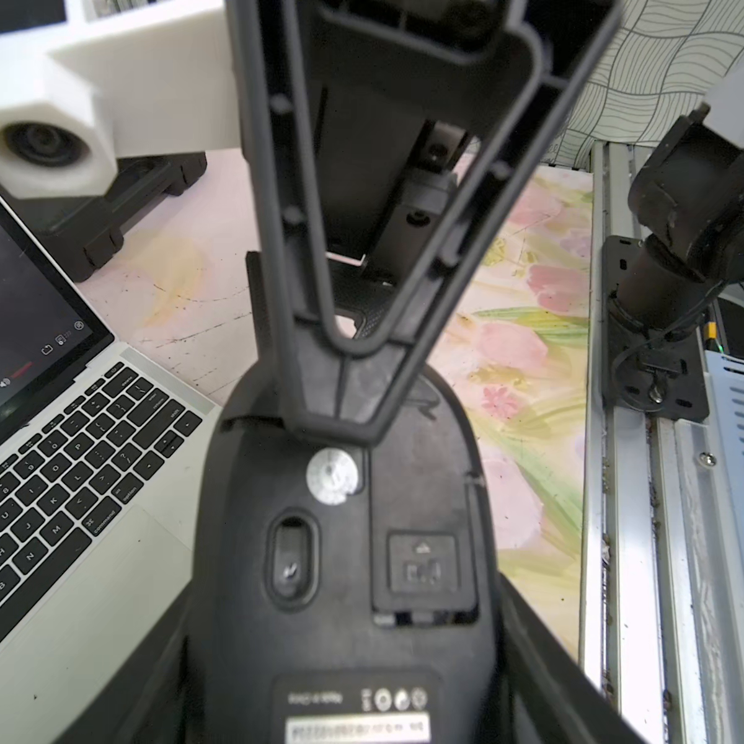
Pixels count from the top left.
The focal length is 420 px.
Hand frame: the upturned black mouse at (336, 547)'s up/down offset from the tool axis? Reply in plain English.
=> To bring the jaws onto the upturned black mouse at (336, 547) vertically in the wrist view, the gripper should travel 2.7 centimeters up.
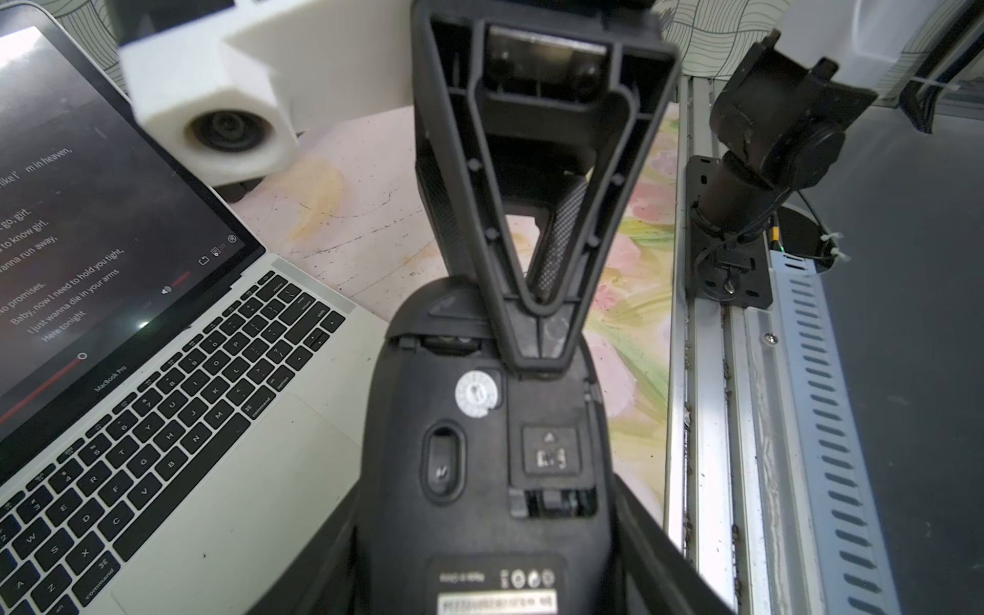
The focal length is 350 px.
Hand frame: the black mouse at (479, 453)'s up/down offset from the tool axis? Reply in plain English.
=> To bring the jaws onto the black mouse at (479, 453) vertically in the wrist view, the gripper should travel 2.7 centimeters up.
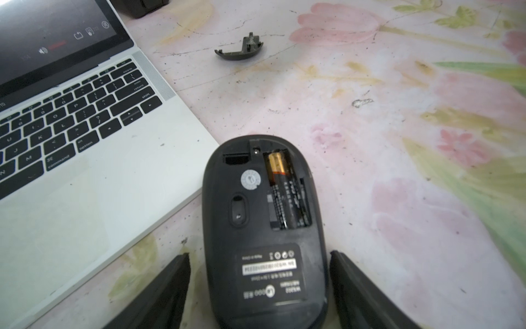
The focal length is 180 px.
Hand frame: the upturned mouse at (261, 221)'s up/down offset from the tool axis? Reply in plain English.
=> To bring the jaws onto the upturned mouse at (261, 221) vertically in the wrist view, the gripper should travel 2.3 centimeters up.
